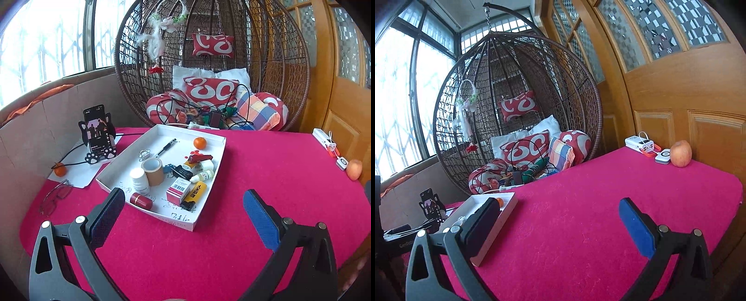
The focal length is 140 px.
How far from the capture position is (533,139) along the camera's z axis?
1046mm

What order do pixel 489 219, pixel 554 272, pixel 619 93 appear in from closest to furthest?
pixel 489 219 → pixel 554 272 → pixel 619 93

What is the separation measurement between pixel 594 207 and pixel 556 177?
261 mm

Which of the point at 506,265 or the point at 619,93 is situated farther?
the point at 619,93

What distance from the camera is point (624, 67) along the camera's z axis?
54.5 centimetres

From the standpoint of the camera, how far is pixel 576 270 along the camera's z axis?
0.644ft

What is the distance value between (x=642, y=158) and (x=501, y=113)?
1111mm

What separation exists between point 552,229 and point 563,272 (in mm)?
126

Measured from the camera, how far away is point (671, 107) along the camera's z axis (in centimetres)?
37.3

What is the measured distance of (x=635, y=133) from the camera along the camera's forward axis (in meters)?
0.663

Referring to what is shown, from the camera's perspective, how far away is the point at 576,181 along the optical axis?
0.512 metres

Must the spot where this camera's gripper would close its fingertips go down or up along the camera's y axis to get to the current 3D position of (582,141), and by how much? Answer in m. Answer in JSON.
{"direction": "up", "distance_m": 0.103}

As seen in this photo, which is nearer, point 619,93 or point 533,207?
point 533,207

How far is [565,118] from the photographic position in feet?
3.410

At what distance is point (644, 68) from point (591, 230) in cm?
61.1

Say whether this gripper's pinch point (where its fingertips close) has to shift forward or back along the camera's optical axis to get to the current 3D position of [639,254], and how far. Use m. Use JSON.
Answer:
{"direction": "forward", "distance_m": 0.050}

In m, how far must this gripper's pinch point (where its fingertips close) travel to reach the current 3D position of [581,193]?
0.324

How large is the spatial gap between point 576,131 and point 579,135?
7.2cm

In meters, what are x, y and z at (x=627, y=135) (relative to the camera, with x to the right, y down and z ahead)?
(0.365, -0.110, 0.700)

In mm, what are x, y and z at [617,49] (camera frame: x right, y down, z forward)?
(291, -531, 515)

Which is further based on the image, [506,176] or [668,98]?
[506,176]

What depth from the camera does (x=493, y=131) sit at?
112.3 centimetres

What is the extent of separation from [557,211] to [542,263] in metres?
0.172

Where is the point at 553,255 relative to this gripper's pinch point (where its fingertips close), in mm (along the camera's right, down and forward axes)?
(-11, 168, 114)

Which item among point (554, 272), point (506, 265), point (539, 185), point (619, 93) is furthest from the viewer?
point (619, 93)

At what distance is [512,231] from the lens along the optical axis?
0.344 meters

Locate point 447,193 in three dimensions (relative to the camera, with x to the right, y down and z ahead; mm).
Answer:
(-741, 245, 709)
